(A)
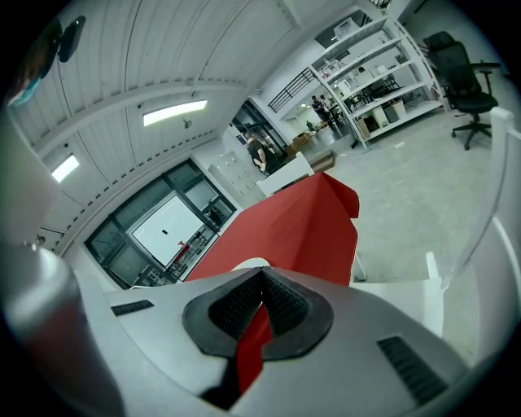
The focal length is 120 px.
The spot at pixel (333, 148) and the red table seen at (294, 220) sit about 2967 mm from each other.
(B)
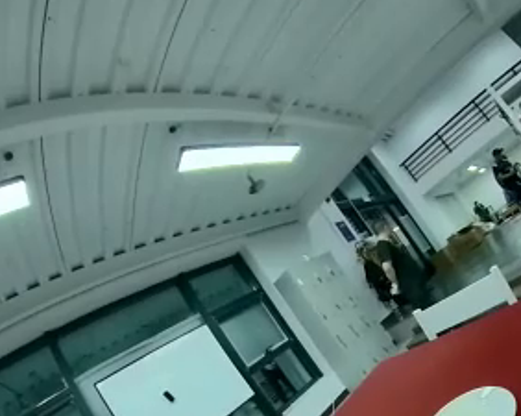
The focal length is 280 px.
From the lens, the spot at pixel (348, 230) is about 4552 mm away.
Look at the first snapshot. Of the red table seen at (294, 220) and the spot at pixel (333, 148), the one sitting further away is the spot at pixel (333, 148).
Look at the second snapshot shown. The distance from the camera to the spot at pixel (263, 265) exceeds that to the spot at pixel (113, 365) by 963 mm.
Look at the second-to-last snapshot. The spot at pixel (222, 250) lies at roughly 453 mm from the camera.
